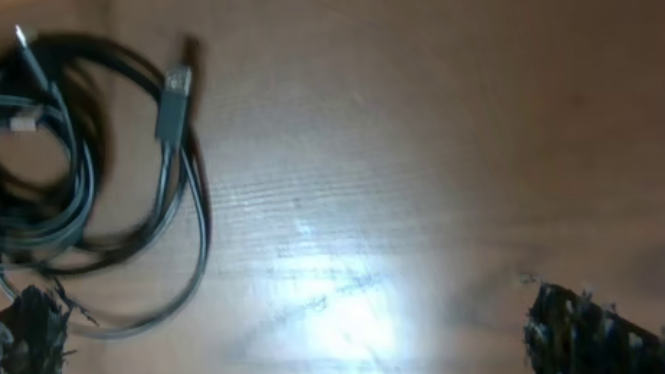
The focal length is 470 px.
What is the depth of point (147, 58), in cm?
23.7
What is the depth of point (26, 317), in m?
0.08
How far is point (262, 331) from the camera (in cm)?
28.1
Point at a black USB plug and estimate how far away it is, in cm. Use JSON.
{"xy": [179, 76], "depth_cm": 21.7}
